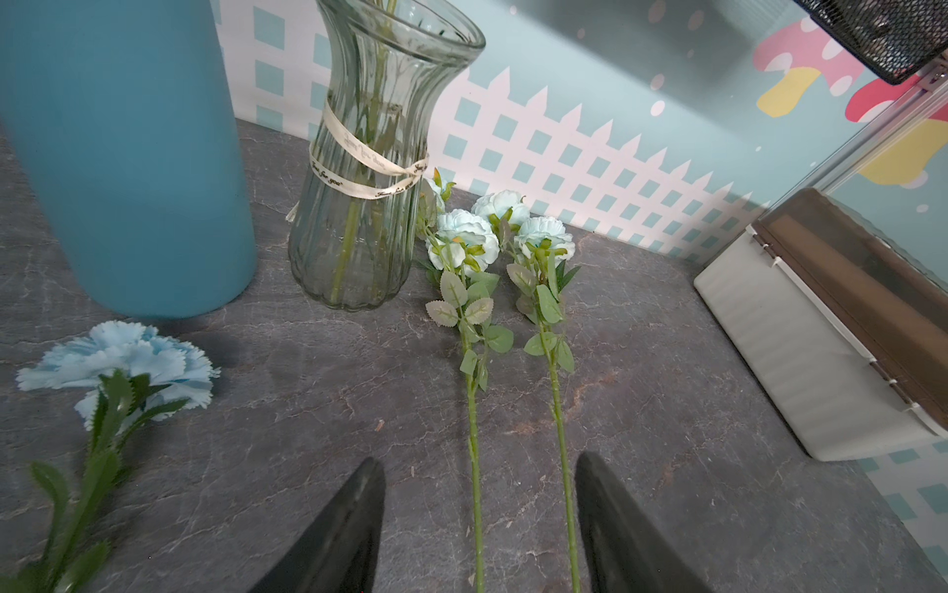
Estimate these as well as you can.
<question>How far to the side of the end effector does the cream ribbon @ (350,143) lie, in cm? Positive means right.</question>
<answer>-7.5</answer>
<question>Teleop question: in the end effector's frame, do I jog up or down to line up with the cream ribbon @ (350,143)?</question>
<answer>up</answer>
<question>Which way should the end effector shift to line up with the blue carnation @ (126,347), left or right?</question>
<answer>left</answer>
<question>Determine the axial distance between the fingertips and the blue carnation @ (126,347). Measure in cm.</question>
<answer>7.8</answer>
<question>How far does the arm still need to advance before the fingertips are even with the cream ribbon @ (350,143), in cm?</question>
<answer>14.6</answer>
